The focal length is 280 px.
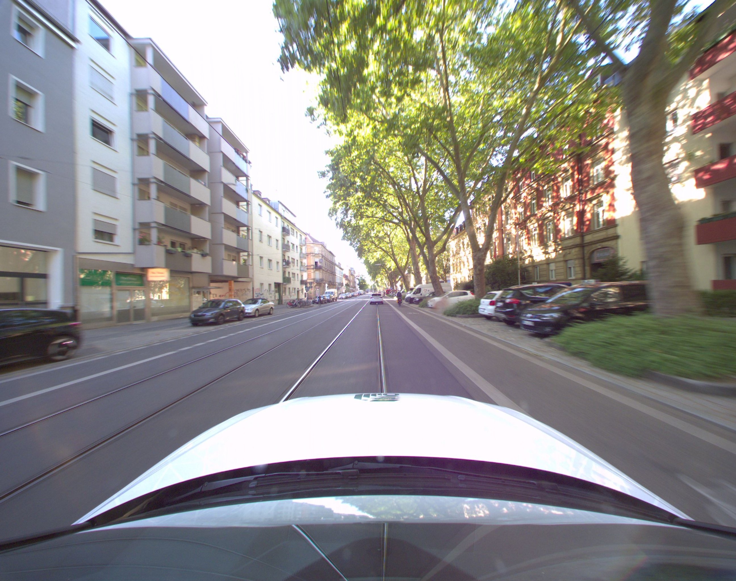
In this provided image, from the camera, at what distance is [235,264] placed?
26826 millimetres

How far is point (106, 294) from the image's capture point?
1548cm

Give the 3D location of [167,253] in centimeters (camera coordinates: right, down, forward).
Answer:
(-1341, -231, 1800)

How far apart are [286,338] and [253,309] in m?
12.5

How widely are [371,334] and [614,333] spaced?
6492 millimetres

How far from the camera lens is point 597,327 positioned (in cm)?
635

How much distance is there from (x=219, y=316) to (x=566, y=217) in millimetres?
28236

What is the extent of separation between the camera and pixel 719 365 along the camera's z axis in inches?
174

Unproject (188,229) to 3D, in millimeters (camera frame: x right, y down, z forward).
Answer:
(-13524, -4284, 20126)

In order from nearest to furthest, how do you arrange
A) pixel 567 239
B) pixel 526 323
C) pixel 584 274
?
pixel 526 323, pixel 584 274, pixel 567 239

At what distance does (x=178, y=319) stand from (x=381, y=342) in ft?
62.8

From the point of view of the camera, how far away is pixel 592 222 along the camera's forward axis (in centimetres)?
2139

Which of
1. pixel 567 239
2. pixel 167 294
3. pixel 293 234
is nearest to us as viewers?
pixel 167 294

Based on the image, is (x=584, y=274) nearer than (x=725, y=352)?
No

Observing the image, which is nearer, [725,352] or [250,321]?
[725,352]

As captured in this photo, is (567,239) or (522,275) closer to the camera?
(567,239)

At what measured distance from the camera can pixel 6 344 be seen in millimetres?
6602

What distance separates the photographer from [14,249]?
1306 centimetres

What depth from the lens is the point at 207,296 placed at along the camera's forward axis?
2459 centimetres

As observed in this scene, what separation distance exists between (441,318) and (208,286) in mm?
20990

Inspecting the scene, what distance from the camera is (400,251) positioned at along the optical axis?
207ft

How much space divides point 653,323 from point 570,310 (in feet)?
8.04

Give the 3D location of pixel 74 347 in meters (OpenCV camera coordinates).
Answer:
(-8.74, 1.68, 8.06)
